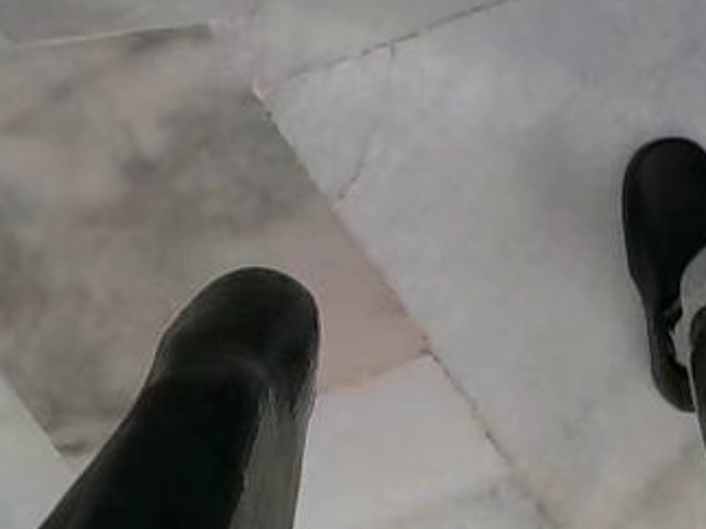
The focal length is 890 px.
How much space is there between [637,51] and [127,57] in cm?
36.5

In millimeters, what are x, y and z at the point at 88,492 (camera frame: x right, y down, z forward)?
(-19, 16, 65)

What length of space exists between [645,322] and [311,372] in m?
0.55

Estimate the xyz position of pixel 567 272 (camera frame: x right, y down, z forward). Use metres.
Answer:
(0.154, 0.006, 0.627)

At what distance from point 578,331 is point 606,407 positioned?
60 mm

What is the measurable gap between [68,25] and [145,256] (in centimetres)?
17.8

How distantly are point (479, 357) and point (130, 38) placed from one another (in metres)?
0.34

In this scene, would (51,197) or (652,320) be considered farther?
(51,197)

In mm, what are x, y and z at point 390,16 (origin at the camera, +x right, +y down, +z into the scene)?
(27, -174, 630)

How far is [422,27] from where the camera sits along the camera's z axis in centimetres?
62.6

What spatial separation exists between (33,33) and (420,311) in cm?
35.2

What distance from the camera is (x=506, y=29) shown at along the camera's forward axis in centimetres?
61.5

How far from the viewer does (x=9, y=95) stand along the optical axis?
0.70 meters

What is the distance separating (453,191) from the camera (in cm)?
63.7

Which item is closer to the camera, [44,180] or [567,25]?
[567,25]

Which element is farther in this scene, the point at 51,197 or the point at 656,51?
the point at 51,197

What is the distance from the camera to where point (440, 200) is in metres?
0.64

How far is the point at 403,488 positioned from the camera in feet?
2.21

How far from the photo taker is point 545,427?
64.5cm

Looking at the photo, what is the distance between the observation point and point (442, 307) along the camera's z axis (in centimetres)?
64.9

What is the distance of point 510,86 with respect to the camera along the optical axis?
619 mm
